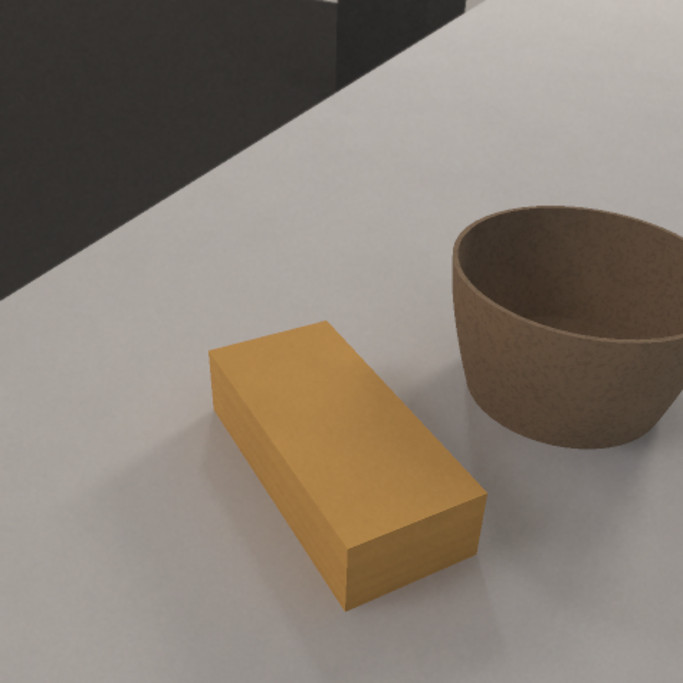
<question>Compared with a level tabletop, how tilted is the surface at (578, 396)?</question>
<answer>roughly 78°</answer>
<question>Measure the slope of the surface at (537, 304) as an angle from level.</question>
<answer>roughly 75°</answer>
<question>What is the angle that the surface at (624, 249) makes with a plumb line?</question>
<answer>roughly 8°</answer>
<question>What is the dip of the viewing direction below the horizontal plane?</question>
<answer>roughly 34°</answer>
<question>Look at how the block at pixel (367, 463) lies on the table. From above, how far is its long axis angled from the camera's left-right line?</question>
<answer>roughly 62°</answer>
